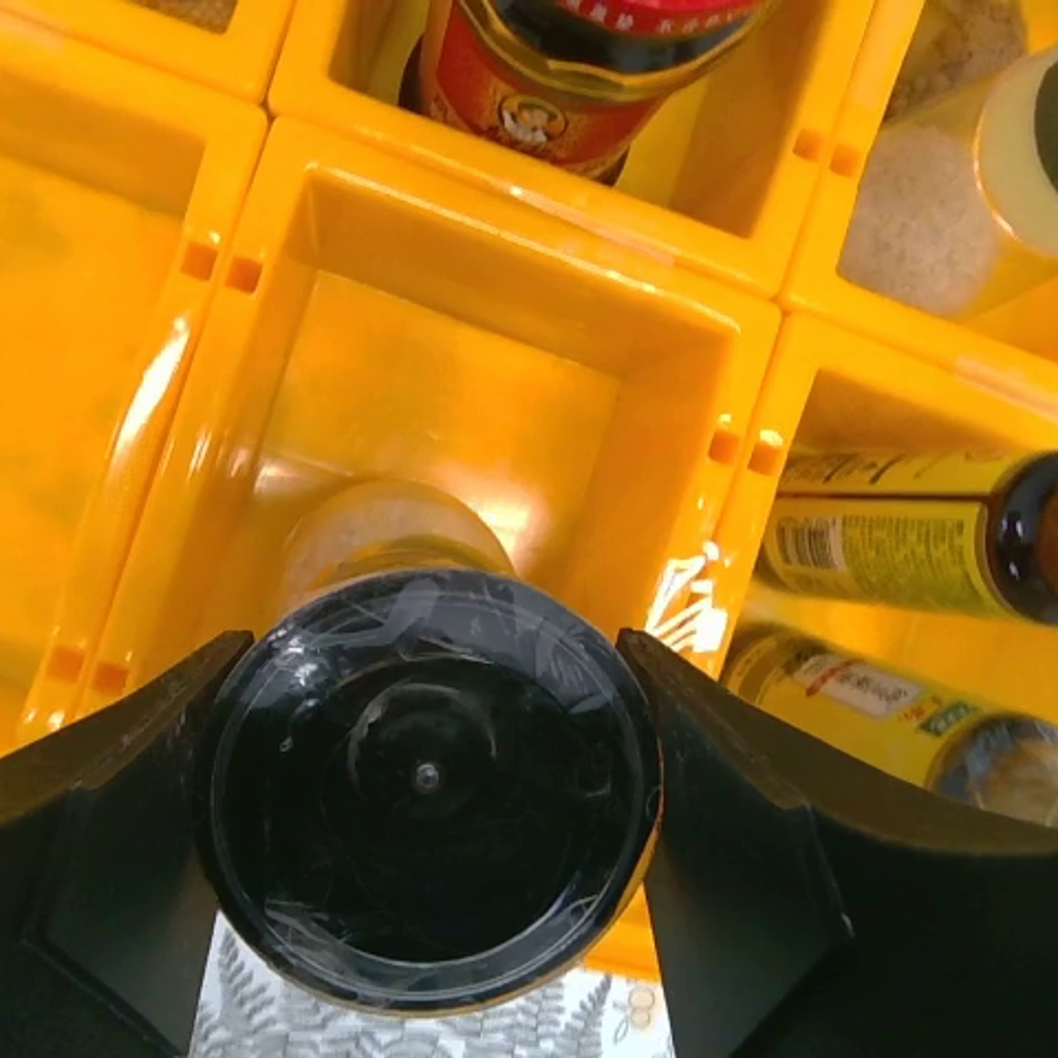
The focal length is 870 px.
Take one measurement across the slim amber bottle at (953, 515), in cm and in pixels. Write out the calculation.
Real size ≈ 3.4 cm
Edge pixels: (953, 455), (953, 609)
Size in pixels = 609 - 455 = 154 px
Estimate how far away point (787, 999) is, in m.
0.07
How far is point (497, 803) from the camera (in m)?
0.11
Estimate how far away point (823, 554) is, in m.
0.23
